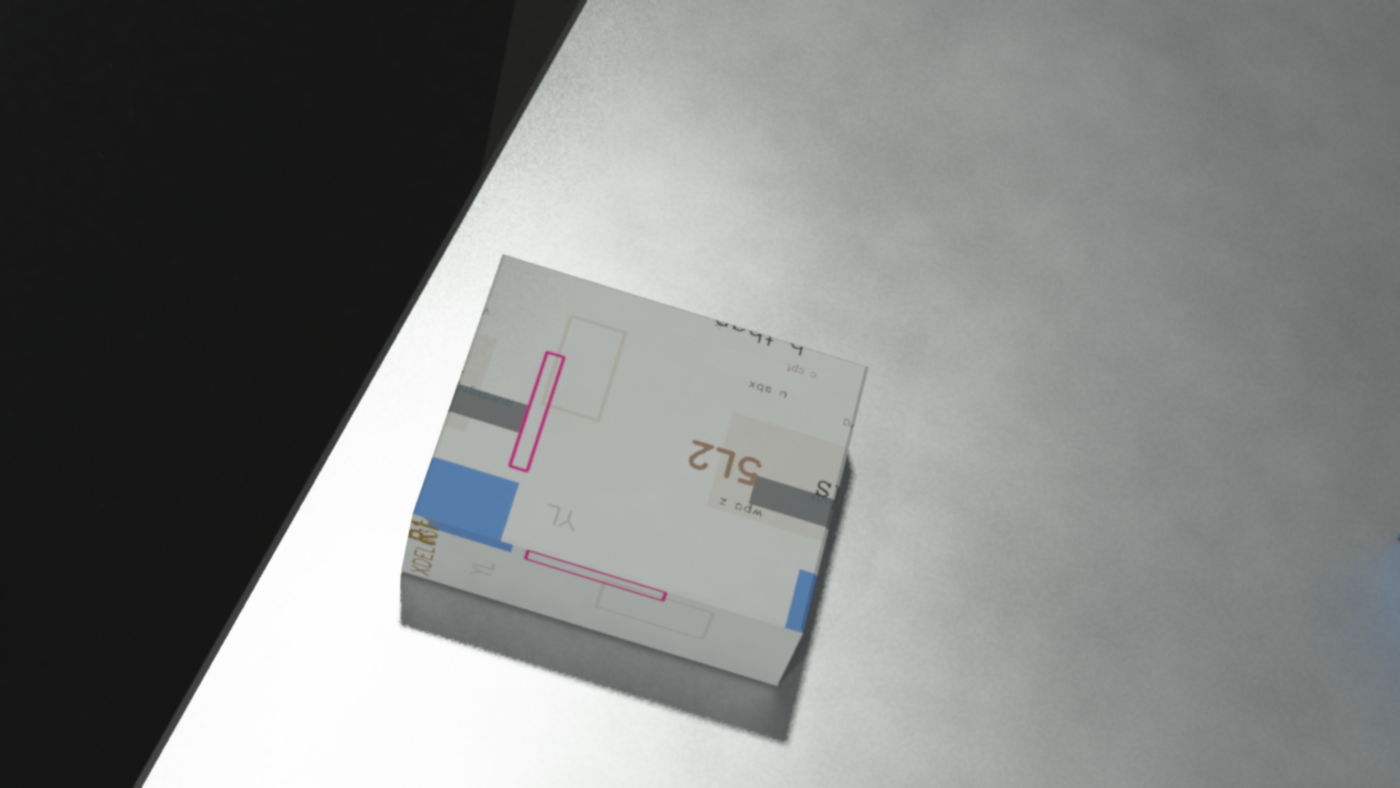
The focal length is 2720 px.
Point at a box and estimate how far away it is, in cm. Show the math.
Position in the image: (637, 470)
Edges: (447, 411), (828, 528)
Size in pixels = √((828 - 447)² + (528 - 411)²) = 399 px
Real size ≈ 8.3 cm
Distance from the camera = focal length × real size / size in pixels = 2720 × 8.3 / 399 = 56.6 cm
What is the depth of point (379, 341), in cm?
125.1
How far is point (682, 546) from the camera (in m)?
0.555
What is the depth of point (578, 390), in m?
0.570
